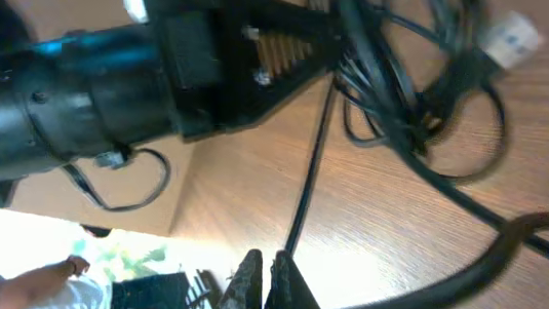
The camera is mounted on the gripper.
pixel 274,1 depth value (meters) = 0.157
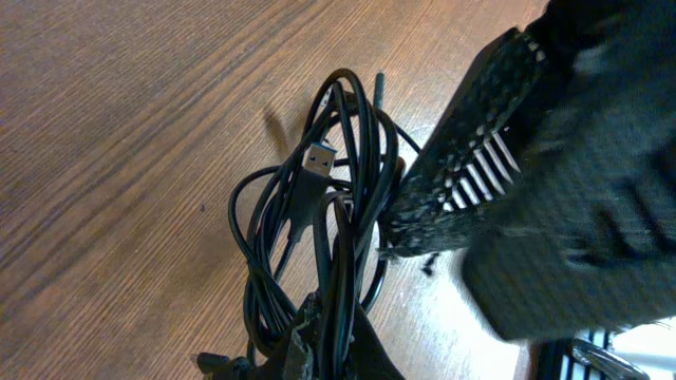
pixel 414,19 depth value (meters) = 0.342
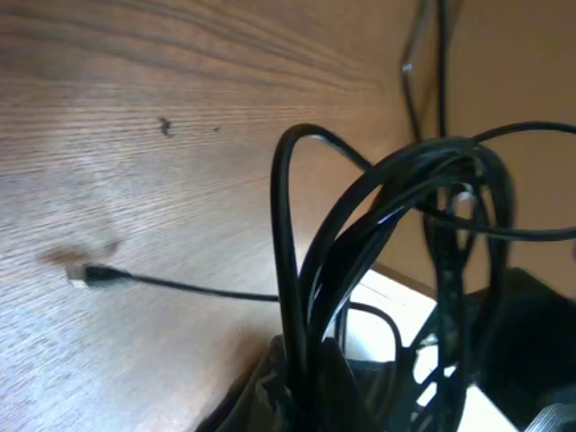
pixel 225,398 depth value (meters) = 0.438
